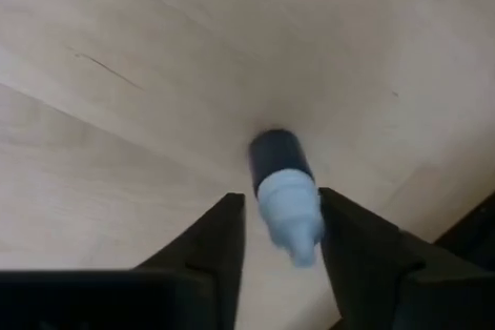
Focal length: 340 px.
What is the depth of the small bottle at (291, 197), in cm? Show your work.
Actual size ~ 1.7 cm
Edges: (259, 205), (317, 191)
Apparent size = sqrt((317 - 259)**2 + (205 - 191)**2) = 60 px
Depth = focal length * actual size / apparent size = 340 * 1.7 / 60 = 9.6 cm
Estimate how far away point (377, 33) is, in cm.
10.8
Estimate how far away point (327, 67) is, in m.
0.113
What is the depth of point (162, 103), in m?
0.116
